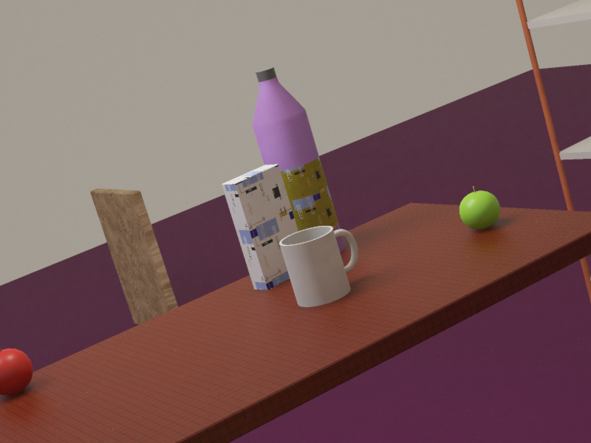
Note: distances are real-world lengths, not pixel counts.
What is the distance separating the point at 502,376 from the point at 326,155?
155.68 inches

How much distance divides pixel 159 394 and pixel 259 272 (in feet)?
1.216

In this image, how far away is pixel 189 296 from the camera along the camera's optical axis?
489.3cm

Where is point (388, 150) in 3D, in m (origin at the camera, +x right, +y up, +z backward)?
(0.506, 0.386, -6.657)

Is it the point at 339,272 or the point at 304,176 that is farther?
the point at 304,176

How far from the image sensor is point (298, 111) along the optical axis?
75.68 inches

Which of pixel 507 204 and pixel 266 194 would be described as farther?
pixel 507 204

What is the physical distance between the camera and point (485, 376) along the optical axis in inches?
126.92

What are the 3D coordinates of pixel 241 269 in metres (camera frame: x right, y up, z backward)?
(-0.224, -0.199, -5.066)

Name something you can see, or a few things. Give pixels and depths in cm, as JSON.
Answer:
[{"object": "mug", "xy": [318, 264], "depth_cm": 170.9}]

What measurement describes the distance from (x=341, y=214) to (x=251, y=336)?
384.6 centimetres

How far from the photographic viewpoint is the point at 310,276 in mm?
1713

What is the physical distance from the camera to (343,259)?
6.307 feet

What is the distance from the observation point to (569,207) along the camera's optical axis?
2734 mm

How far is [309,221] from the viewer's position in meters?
1.944

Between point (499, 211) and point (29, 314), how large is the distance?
3846 mm

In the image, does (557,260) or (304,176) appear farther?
(304,176)

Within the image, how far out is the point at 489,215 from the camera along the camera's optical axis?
183.1cm
